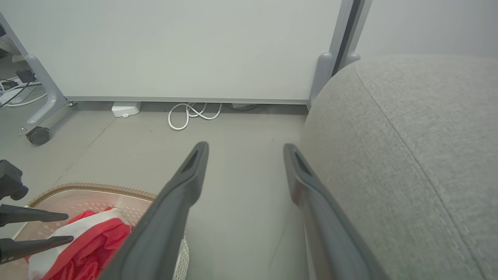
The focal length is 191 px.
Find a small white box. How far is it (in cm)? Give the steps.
Pixel: (125, 108)
Edges: (112, 109), (139, 110)
Size in pixels = sqrt((139 - 112)^2 + (110 - 109)^2) = 27 px
True size ≈ 10.0 cm
Distance from the camera = focal length * true size / size in pixels = 191 * 10.0 / 27 = 70.7 cm
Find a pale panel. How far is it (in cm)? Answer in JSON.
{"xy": [195, 47], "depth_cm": 56.3}
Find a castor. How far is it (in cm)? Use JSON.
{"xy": [37, 136], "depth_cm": 62.2}
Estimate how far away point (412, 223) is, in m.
0.12
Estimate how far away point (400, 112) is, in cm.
17.7
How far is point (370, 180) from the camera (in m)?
0.17
